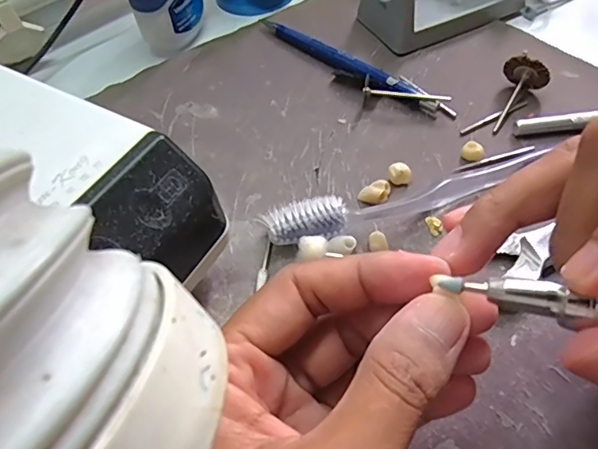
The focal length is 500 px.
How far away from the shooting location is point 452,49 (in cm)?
30.3

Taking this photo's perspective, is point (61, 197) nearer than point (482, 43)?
Yes

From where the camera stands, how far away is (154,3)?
294mm

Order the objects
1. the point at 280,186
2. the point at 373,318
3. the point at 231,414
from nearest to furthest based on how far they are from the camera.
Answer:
the point at 231,414
the point at 373,318
the point at 280,186

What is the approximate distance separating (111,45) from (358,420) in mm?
312

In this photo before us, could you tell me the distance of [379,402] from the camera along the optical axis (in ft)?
0.368

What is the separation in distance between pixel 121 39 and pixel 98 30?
0.056ft

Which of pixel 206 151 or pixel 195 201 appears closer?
pixel 195 201

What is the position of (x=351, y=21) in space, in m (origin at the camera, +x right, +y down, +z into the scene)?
(0.035, -0.135, 0.330)

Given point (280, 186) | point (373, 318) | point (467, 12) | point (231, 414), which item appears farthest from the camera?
point (467, 12)

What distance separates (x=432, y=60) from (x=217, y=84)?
13.0 cm

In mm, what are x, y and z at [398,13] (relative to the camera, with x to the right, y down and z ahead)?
(59, -125, 294)

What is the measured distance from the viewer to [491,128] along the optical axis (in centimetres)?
25.9

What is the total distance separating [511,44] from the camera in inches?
11.91

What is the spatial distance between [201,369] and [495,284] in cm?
8.6

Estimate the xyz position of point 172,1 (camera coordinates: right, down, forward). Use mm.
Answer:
(-76, -134, 297)

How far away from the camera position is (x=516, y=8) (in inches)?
12.67

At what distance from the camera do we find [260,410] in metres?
0.127

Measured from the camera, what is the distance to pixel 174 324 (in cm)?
6.7

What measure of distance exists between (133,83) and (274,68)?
3.43 inches

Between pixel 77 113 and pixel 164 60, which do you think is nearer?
pixel 77 113

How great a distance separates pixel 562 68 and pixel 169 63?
236mm

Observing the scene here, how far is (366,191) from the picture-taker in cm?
23.5
